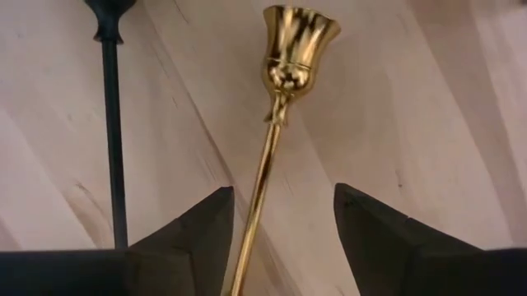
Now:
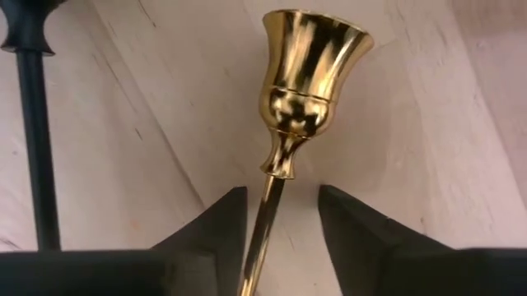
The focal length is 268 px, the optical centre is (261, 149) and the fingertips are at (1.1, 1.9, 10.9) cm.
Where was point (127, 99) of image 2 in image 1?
[167, 77]
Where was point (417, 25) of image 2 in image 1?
[384, 20]
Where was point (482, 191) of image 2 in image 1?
[446, 146]
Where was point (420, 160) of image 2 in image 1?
[392, 120]
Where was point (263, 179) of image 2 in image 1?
[266, 128]
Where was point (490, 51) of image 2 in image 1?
[444, 36]
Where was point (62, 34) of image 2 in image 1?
[126, 31]
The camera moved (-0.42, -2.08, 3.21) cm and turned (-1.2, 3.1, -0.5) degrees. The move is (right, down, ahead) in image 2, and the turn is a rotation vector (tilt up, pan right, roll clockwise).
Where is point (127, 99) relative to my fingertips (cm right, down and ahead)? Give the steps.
Match in image 1: (167, 77)
Lens distortion: small
Corrected for the turn = (167, 77) rotated by (1.2, -3.1, 0.5) degrees = (150, 68)
Shift in y = 68 - 99 = -31 px
Pixels from centre = 68 - 149 = -81 px
Depth = (focal length * move down - pixels from centre * move ahead) / shift = (268 * (-2.08) - (-81) * 3.21) / (-31) = (-557.44 - (-260.01)) / (-31) = -297.43 / (-31) = 9.6 cm
Right of the camera = (x - centre x) * depth / focal length = (127 - 261) * 9.6 / 268 = -4.8 cm
Down from the camera = (y - centre y) * depth / focal length = (99 - 149) * 9.6 / 268 = -1.8 cm
From the fingertips = (right, down, depth) - fingertips = (-4.8, -1.8, 9.6) - (1.1, 1.9, 10.9) = (-5.9, -3.7, -1.3) cm
Between the fingers? no
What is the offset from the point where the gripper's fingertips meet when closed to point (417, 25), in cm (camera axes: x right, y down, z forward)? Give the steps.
Match in image 1: (384, 20)
Lens distortion: small
Corrected for the turn = (384, 20) rotated by (1.2, -3.1, 0.5) degrees = (369, 17)
Shift in x = 369 - 417 = -48 px
Pixels from centre = 369 - 261 = 108 px
Depth = (focal length * move right - pixels from centre * move ahead) / shift = (268 * (-0.42) - 108 * 3.21) / (-48) = (-112.56 - 346.68) / (-48) = -459.24 / (-48) = 9.6 cm
Right of the camera = (x - centre x) * depth / focal length = (417 - 261) * 9.6 / 268 = 5.6 cm
Down from the camera = (y - centre y) * depth / focal length = (25 - 149) * 9.6 / 268 = -4.4 cm
From the fingertips = (right, down, depth) - fingertips = (5.6, -4.4, 9.6) - (1.1, 1.9, 10.9) = (4.5, -6.3, -1.3) cm
Between the fingers? no
